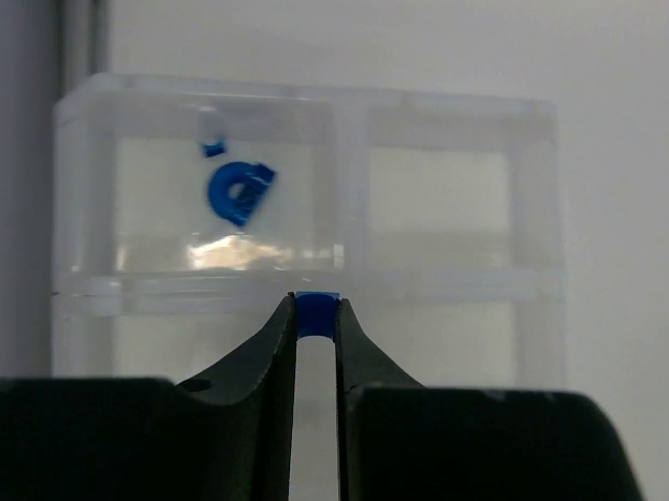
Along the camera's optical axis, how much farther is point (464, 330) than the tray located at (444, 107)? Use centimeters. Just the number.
7.7
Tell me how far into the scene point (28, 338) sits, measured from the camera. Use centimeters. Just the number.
26.7
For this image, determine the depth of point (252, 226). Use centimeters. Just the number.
30.5
